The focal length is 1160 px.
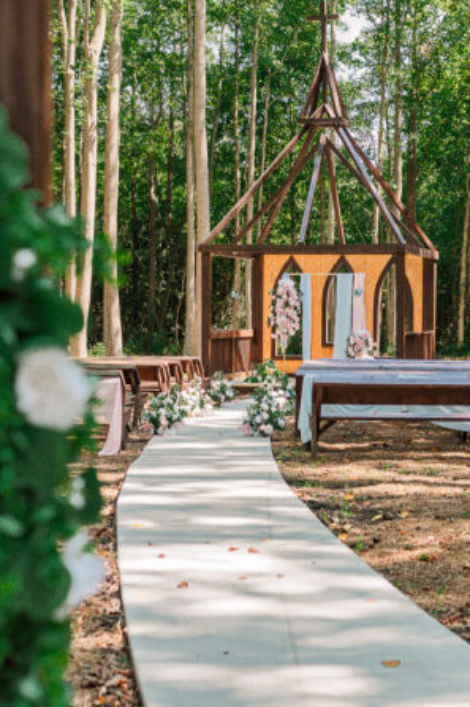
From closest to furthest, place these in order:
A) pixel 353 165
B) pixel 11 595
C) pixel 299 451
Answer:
pixel 11 595, pixel 299 451, pixel 353 165

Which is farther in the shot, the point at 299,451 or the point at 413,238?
the point at 413,238

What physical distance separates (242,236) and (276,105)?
51.9 feet

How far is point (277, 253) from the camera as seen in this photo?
1858 cm

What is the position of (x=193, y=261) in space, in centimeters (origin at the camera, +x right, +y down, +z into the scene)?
(-86, -195, 2508)

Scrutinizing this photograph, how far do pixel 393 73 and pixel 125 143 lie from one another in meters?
9.37

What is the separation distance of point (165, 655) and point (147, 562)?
62.5 inches

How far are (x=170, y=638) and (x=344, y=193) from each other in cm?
3640

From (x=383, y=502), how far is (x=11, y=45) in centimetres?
669

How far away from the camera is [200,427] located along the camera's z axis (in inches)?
495

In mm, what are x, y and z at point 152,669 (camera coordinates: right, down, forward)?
(-277, 1072, 3934)

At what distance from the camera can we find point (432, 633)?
4.34 meters

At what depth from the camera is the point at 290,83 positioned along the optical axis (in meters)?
34.6

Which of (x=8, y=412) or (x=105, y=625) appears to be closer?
(x=8, y=412)

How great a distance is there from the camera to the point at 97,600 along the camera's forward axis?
5216mm

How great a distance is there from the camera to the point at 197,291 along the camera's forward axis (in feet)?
83.2

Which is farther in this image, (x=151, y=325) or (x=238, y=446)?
(x=151, y=325)

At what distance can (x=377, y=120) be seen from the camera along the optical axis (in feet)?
107

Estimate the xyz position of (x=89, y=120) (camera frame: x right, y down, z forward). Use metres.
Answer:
(-2.35, -3.78, 19.31)

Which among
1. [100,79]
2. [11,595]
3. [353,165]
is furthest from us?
[100,79]

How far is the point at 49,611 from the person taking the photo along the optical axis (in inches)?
49.3

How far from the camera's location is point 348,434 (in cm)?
1220

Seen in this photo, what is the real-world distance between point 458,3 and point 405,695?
2608 centimetres
